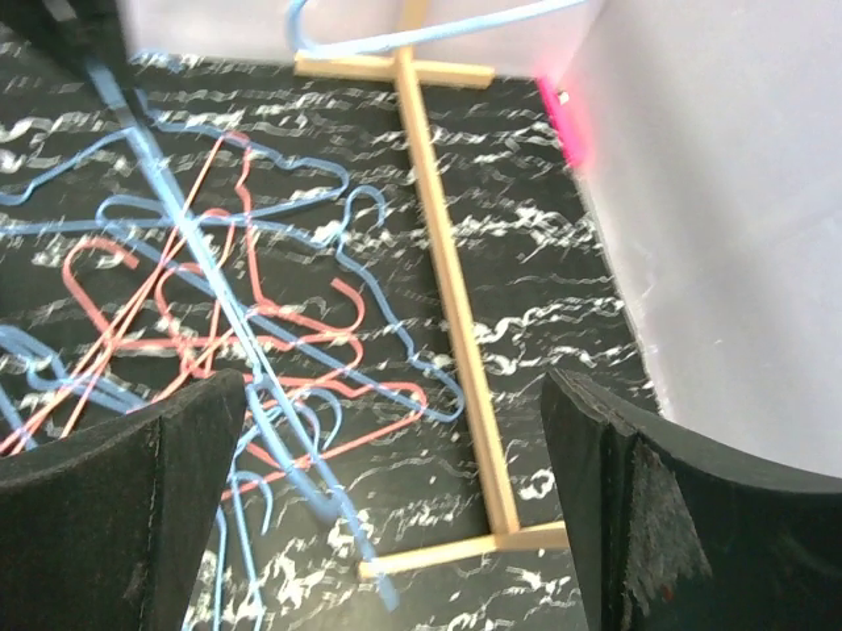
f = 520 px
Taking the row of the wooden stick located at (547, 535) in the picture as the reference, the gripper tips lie above it.
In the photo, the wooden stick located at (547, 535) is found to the right of the gripper.
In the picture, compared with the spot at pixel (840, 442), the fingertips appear higher.
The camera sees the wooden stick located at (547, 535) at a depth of 0.434 m.
